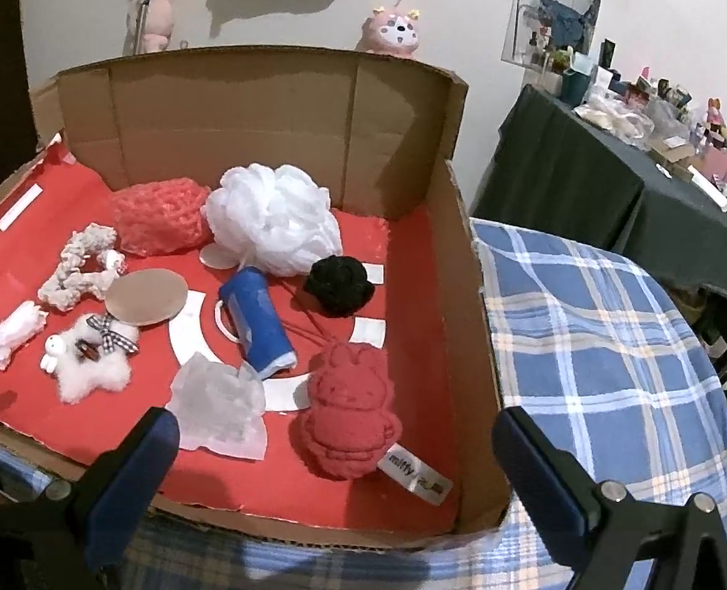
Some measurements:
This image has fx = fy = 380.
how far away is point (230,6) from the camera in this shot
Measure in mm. 842 millimetres
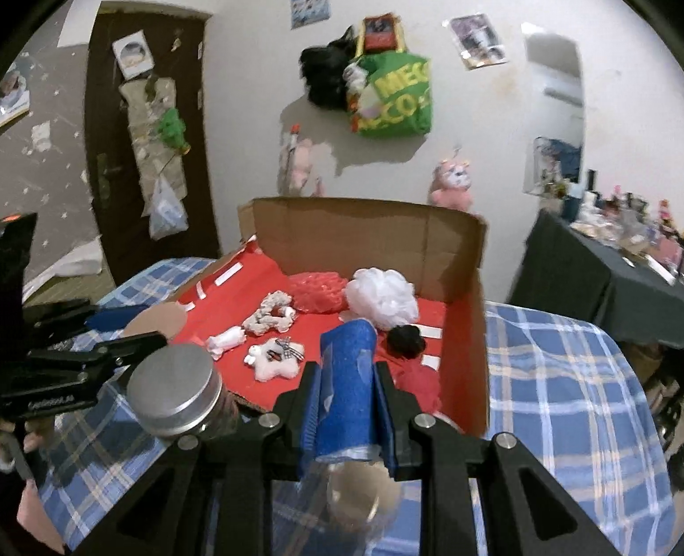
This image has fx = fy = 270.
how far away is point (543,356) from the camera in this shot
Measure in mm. 258 millimetres
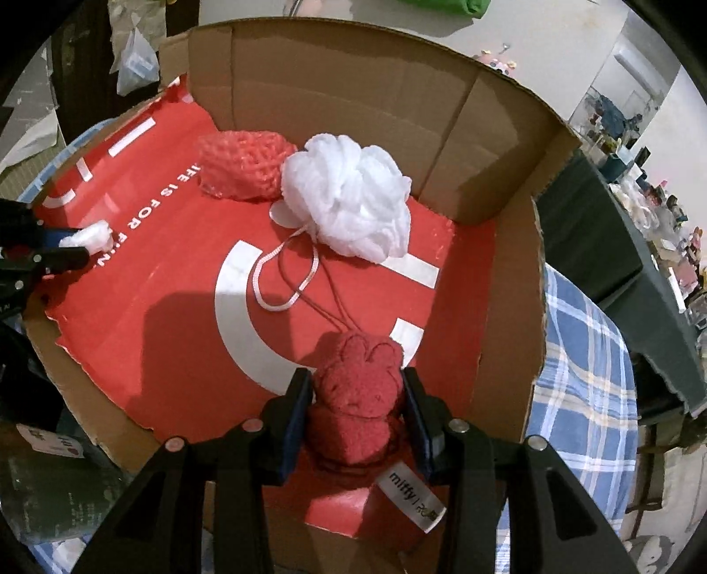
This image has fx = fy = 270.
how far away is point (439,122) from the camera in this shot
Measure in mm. 159 millimetres
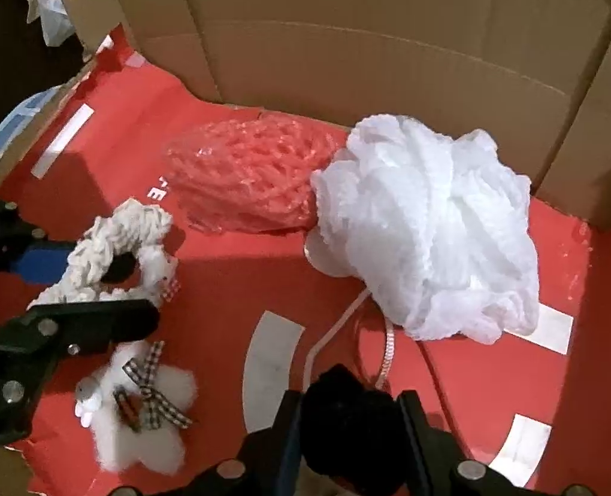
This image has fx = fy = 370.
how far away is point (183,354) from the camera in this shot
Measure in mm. 155 millimetres
